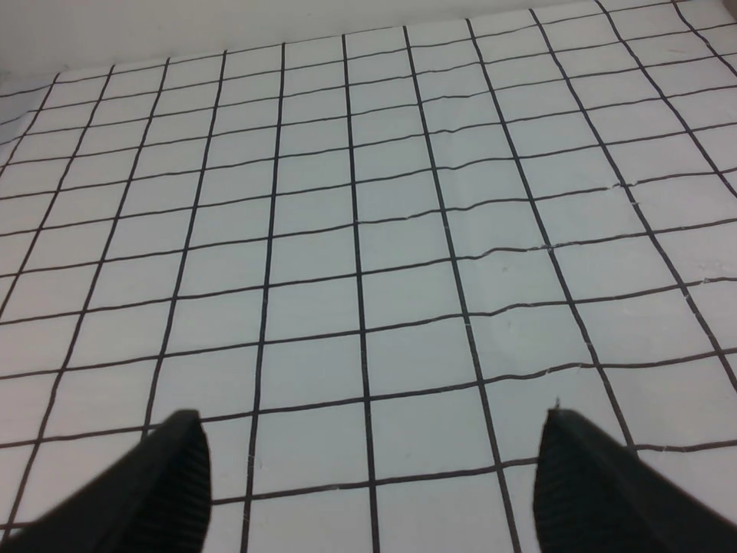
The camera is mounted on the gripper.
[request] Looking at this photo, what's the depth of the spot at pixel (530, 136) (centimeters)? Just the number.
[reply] 41.1
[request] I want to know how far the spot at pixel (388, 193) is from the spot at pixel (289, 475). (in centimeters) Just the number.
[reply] 17.9
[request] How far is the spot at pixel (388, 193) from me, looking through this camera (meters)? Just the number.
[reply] 0.390
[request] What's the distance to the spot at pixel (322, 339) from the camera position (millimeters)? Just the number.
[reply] 318
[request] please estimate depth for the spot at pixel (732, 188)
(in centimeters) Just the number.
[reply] 35.3
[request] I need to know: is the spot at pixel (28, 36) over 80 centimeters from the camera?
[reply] no
